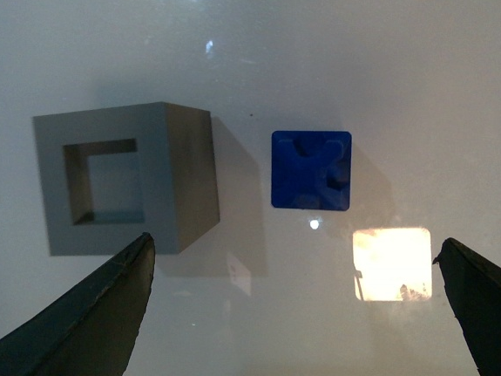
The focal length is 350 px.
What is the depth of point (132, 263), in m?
0.08
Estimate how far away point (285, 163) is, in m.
0.19
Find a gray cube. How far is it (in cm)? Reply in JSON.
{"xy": [125, 180], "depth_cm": 22.0}
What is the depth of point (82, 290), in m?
0.07
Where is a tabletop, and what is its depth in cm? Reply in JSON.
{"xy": [408, 62], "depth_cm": 24.5}
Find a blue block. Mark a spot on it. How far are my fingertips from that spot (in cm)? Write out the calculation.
Where the fingertips would meet: pixel (295, 248), depth ≈ 10.0 cm
Blue block: pixel (311, 171), depth ≈ 18.3 cm
Forward = object depth − fingertip depth = 18.3 − 10.0 = 8.3 cm
Right of the fingertips ≈ 1.5 cm
Down from the fingertips ≈ -2.2 cm
Straight-line distance = √(forward² + right² + down²) = √(8.3² + 1.5² + (-2.2)²) = 8.7 cm
